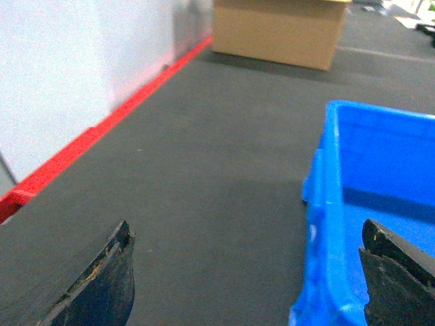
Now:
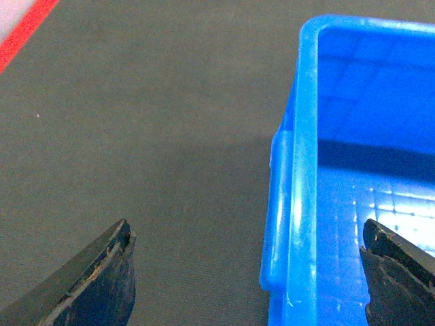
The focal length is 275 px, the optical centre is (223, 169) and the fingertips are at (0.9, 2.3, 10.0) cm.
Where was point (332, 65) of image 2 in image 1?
[346, 128]
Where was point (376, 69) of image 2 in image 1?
[373, 133]
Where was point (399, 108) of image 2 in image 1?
[390, 162]
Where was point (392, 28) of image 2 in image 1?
[379, 109]
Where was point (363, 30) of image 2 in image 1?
[362, 108]
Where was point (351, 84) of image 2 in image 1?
[358, 142]
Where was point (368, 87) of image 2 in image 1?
[368, 145]
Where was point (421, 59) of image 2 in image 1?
[400, 128]
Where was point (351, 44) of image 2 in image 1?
[356, 116]
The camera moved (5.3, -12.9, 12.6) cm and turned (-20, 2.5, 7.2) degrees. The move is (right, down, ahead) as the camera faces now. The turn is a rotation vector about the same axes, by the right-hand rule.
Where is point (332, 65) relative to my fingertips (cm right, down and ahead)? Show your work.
In image 1: (346, 128)
Lens distortion: small
Corrected for the turn = (346, 128) rotated by (20, -2.5, -7.2) degrees = (334, 5)
Shift in y = 5 - 65 = -60 px
Pixels from centre = 5 - 169 = -164 px
Depth = (focal length * move down - pixels from centre * move ahead) / shift = (275 * (-12.9) - (-164) * 12.6) / (-60) = (-3547.5 - (-2066.4)) / (-60) = -1481.1 / (-60) = 24.7 cm
Right of the camera = (x - centre x) * depth / focal length = (332 - 223) * 24.7 / 275 = 9.8 cm
Down from the camera = (y - centre y) * depth / focal length = (65 - 169) * 24.7 / 275 = -9.3 cm
From the fingertips = (right, down, depth) - fingertips = (9.8, -9.3, 24.7) - (0.9, 2.3, 10.0) = (8.9, -11.6, 14.7) cm
Is that point where the fingertips would close? no
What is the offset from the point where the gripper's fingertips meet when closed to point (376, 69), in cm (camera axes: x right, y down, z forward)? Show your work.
In image 1: (373, 133)
Lens distortion: small
Corrected for the turn = (373, 133) rotated by (20, -2.5, -7.2) degrees = (363, 8)
Shift in y = 8 - 69 = -61 px
Pixels from centre = 8 - 169 = -161 px
Depth = (focal length * move down - pixels from centre * move ahead) / shift = (275 * (-12.9) - (-161) * 12.6) / (-61) = (-3547.5 - (-2028.6)) / (-61) = -1518.9 / (-61) = 24.9 cm
Right of the camera: about 14.0 cm
Down from the camera: about -9.1 cm
From the fingertips = (right, down, depth) - fingertips = (14.0, -9.1, 24.9) - (0.9, 2.3, 10.0) = (13.1, -11.4, 14.9) cm
Is that point where the fingertips would close? no
